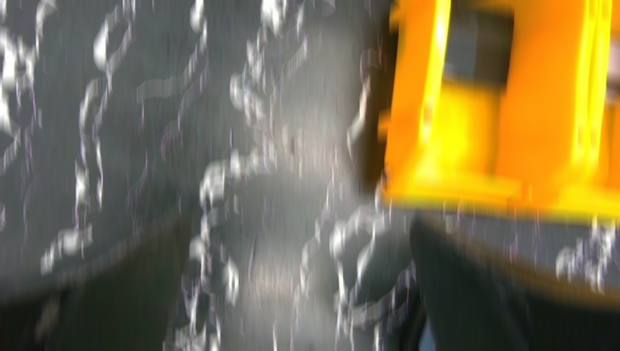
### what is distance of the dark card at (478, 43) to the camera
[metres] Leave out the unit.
0.308

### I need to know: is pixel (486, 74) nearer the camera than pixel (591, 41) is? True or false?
false

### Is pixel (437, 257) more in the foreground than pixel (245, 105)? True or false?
true

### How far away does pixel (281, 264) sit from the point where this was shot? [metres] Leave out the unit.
0.286

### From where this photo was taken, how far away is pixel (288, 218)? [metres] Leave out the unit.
0.287

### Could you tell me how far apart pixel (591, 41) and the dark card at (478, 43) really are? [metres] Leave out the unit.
0.079

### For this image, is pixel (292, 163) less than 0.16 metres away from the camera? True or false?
false

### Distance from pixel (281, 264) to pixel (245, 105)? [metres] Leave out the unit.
0.125

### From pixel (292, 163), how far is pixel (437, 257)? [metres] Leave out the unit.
0.181

